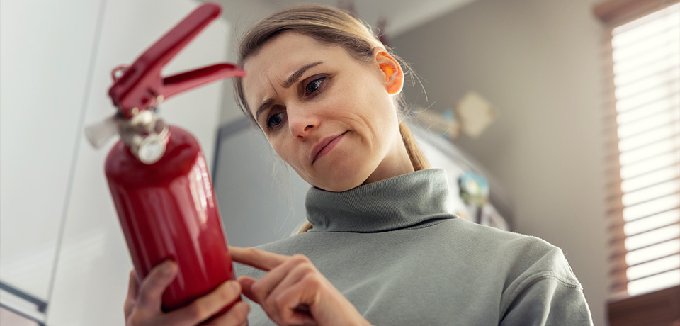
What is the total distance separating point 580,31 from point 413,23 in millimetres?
845

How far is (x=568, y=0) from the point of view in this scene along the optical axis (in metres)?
2.67

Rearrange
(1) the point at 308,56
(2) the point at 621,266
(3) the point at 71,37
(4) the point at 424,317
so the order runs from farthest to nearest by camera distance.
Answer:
(2) the point at 621,266 → (3) the point at 71,37 → (1) the point at 308,56 → (4) the point at 424,317

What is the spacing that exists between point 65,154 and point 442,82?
74.1 inches

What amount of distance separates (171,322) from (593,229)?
7.04ft

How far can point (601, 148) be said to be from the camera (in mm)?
2410

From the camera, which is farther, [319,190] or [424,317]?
[319,190]

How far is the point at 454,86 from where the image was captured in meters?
2.85

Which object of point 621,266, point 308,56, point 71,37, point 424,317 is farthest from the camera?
point 621,266

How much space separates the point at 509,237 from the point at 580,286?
0.38 feet

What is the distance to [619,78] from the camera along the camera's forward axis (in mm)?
2396

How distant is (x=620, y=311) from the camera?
2.03 metres

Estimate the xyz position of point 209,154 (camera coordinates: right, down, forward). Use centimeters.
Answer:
(-41, -3, 186)

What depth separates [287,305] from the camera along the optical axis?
564 millimetres

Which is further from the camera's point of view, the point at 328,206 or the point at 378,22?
the point at 378,22

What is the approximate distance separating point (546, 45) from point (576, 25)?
15cm

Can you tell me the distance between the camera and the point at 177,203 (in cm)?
51

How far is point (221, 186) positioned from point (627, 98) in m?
1.59

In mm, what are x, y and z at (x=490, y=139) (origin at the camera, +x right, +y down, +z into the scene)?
(687, -108, 2734)

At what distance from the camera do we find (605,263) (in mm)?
2270

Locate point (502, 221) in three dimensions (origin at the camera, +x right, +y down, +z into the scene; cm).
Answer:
(68, 24, 250)

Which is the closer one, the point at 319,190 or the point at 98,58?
the point at 319,190

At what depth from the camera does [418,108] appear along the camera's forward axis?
2561mm
